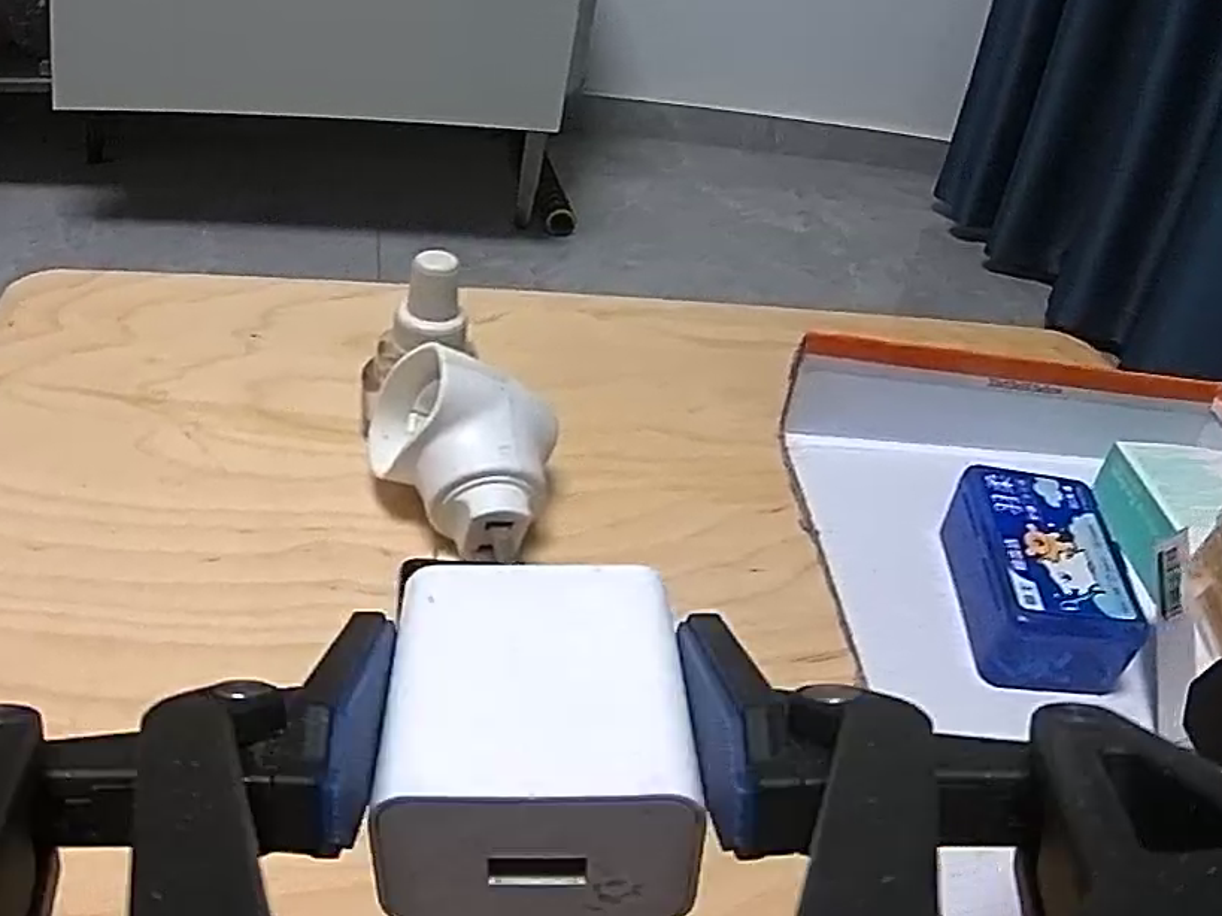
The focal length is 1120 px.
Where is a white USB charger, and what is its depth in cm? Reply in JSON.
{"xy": [534, 719], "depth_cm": 12.0}
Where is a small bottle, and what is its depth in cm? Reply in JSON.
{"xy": [430, 294], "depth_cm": 40.2}
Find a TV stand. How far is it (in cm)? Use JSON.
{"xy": [303, 41], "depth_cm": 118.1}
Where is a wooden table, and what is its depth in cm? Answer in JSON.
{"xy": [124, 503], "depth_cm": 38.2}
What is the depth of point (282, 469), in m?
0.412
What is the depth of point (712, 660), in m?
0.127
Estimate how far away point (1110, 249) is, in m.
1.388
